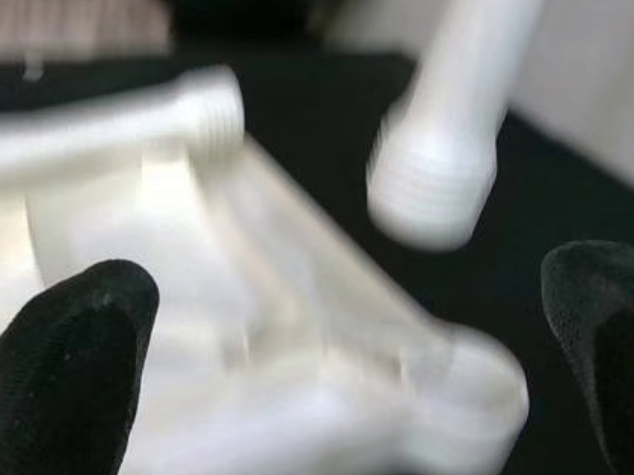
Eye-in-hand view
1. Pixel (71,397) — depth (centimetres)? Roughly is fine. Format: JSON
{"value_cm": 7}
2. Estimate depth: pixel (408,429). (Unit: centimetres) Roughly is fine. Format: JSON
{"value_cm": 23}
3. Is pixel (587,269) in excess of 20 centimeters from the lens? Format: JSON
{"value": false}
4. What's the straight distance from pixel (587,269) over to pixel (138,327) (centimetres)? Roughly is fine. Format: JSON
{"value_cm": 6}
